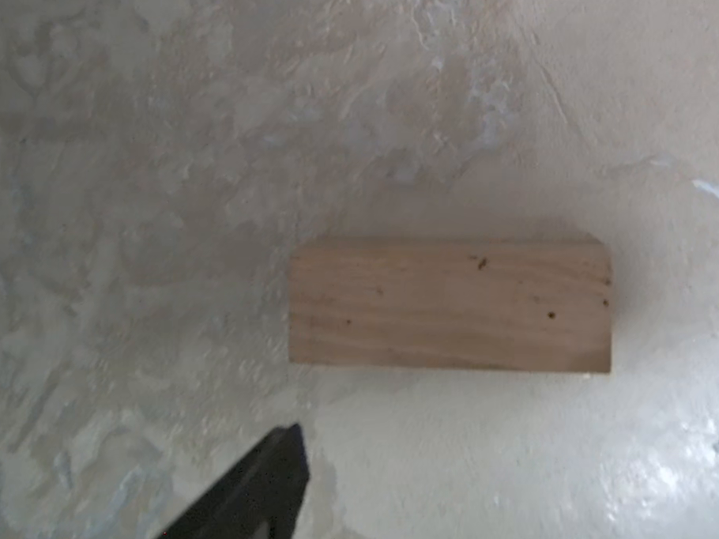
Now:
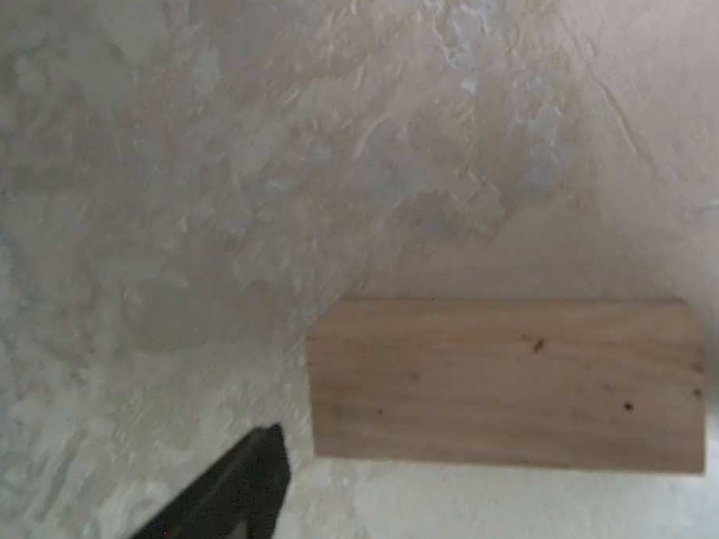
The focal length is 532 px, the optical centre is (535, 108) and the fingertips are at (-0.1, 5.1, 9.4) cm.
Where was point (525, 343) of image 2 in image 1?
[472, 262]
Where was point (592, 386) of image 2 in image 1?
[523, 297]
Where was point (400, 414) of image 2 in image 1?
[365, 323]
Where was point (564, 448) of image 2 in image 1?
[498, 351]
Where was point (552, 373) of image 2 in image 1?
[492, 287]
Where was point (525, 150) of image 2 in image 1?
[480, 116]
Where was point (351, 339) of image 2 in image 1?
[328, 259]
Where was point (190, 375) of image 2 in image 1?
[176, 307]
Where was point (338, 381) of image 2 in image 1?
[315, 294]
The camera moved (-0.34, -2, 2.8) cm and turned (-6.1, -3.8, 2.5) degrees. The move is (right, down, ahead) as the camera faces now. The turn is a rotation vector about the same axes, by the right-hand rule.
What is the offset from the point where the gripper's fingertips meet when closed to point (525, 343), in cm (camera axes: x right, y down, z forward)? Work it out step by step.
In image 1: (472, 262)
Lens distortion: small
Corrected for the turn = (472, 262) rotated by (6.1, 3.8, -2.5) degrees = (514, 203)
Parallax in y = 203 - 343 = -140 px
Pixels from centre = 203 - 108 = 95 px
Depth = (focal length × move down - pixels from centre × move ahead) / parallax = (532 × (-2) - 95 × 2.8) / (-140) = (-1064 - 266) / (-140) = -1330 / (-140) = 9.5 cm
Right of the camera ≈ -0.2 cm
Down from the camera ≈ 3.9 cm
Offset = (right, down, depth) - fingertips = (-0.2, 3.9, 9.5) - (-0.1, 5.1, 9.4) = (-0.1, -1.2, 0.1) cm
Is that point where the fingertips would close? maybe
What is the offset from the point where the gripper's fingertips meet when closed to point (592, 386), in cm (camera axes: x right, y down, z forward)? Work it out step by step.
In image 1: (523, 297)
Lens distortion: small
Corrected for the turn = (523, 297) rotated by (6.1, 3.8, -2.5) degrees = (565, 235)
Parallax in y = 235 - 386 = -151 px
Pixels from centre = 235 - 108 = 127 px
Depth = (focal length × move down - pixels from centre × move ahead) / parallax = (532 × (-2) - 127 × 2.8) / (-151) = (-1064 - 355.6) / (-151) = -1419.6 / (-151) = 9.4 cm
Right of the camera ≈ 1.0 cm
Down from the camera ≈ 4.6 cm
Offset = (right, down, depth) - fingertips = (1.0, 4.6, 9.4) - (-0.1, 5.1, 9.4) = (1.1, -0.5, 0.0) cm
Is that point where the fingertips would close? yes
